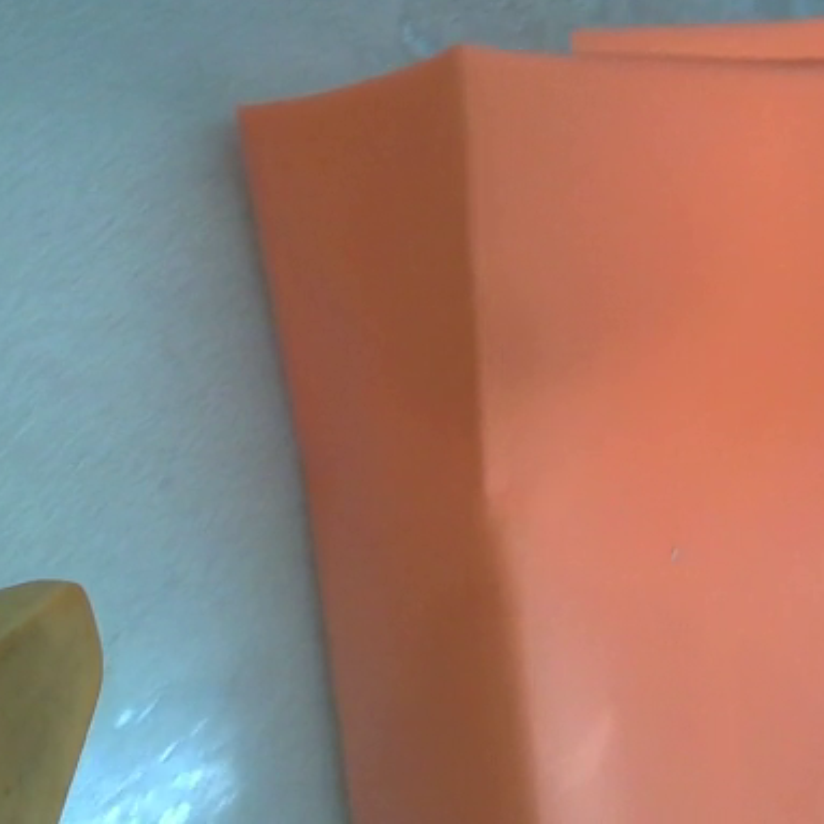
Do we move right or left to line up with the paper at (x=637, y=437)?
right
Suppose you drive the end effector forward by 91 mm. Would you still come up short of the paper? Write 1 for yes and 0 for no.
0
